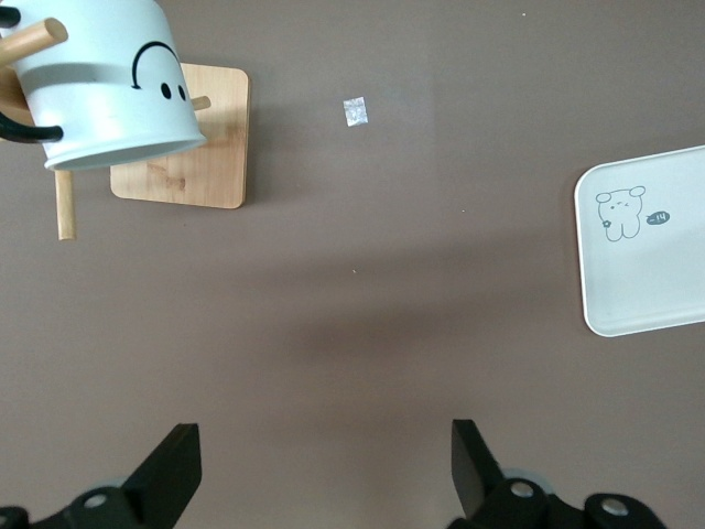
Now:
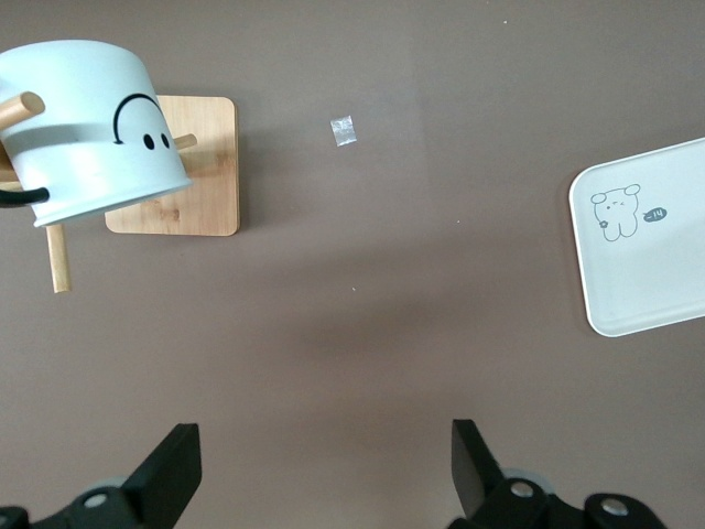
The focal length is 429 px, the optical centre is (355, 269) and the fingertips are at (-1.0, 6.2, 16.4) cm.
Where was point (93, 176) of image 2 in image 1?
[107, 119]
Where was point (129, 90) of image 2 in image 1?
[150, 37]
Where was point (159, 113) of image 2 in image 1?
[177, 65]
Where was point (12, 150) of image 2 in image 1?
[28, 87]
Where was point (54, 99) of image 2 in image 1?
[76, 35]
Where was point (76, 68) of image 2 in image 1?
[100, 7]
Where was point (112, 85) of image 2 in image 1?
[135, 29]
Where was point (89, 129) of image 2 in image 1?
[108, 70]
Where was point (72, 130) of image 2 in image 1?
[91, 69]
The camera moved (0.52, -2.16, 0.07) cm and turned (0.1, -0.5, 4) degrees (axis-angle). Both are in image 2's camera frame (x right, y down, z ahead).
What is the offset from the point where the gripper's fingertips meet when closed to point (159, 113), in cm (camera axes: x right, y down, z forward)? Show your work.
Match in image 1: (177, 65)
Lens distortion: small
Without the rotation = (177, 65) rotated by (-0.1, 0.5, -4) degrees = (168, 79)
Disparity in y = 79 - 113 = -34 px
Pixels from centre = 79 - 269 = -190 px
Depth = (focal length * move down - pixels from centre * move ahead) / disparity = (429 * (-2.16) - (-190) * 0.07) / (-34) = (-926.64 - (-13.3)) / (-34) = -913.34 / (-34) = 26.9 cm
Right of the camera ≈ -12.5 cm
Down from the camera ≈ -9.9 cm
From the fingertips = (right, down, depth) - fingertips = (-12.5, -9.9, 26.9) - (-1.0, 6.2, 16.4) = (-11.5, -16.1, 10.5) cm
If I closed now, would that point be between the fingertips? no
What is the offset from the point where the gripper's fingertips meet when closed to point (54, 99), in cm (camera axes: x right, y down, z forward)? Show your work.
Match in image 1: (76, 35)
Lens distortion: small
Without the rotation = (76, 35) rotated by (-0.1, 0.5, -4) degrees = (66, 57)
Disparity in y = 57 - 99 = -42 px
Pixels from centre = 57 - 269 = -212 px
Depth = (focal length * move down - pixels from centre * move ahead) / disparity = (429 * (-2.16) - (-212) * 0.07) / (-42) = (-926.64 - (-14.84)) / (-42) = -911.8 / (-42) = 21.7 cm
Right of the camera ≈ -15.5 cm
Down from the camera ≈ -8.7 cm
From the fingertips = (right, down, depth) - fingertips = (-15.5, -8.7, 21.7) - (-1.0, 6.2, 16.4) = (-14.5, -14.9, 5.3) cm
If I closed now, would that point be between the fingertips? no
